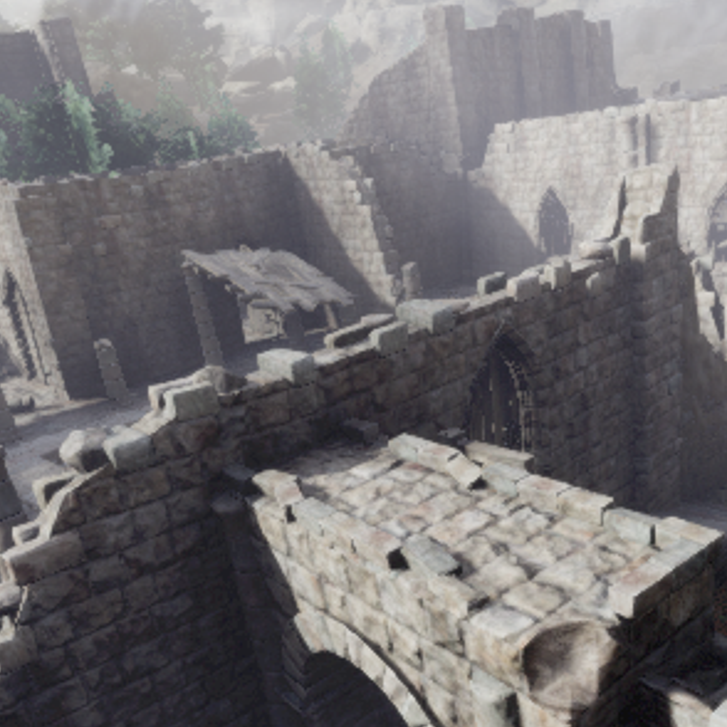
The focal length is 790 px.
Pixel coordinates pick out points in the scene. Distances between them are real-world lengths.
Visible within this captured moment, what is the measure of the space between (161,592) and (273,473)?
1.97 m

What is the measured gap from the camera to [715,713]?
5.47 meters

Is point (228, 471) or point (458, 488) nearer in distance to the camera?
point (458, 488)

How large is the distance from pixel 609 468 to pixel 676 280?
3963 millimetres

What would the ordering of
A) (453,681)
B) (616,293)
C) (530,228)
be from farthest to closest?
(530,228) > (616,293) > (453,681)

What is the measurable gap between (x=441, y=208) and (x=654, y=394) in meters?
24.3

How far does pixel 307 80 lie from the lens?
276ft

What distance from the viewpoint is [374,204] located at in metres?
30.0

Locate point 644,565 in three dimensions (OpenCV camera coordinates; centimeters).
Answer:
(234, 167, 616)

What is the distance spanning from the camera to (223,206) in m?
31.7

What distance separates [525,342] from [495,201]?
25.7 metres

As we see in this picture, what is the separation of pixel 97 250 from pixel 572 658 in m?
25.9

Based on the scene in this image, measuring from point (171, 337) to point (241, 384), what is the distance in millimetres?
21392

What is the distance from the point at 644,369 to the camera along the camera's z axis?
15198 mm

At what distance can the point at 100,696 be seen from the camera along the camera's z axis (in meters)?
9.17

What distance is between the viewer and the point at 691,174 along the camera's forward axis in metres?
29.7

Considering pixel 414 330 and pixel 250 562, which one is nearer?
pixel 250 562

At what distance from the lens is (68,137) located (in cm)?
4166

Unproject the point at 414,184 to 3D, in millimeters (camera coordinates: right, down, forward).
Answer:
(2556, -7829, 37257)

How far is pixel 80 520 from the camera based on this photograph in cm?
892

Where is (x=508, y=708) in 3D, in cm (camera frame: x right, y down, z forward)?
(118, 281, 602)

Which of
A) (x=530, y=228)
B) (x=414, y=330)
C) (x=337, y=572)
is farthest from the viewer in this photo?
(x=530, y=228)
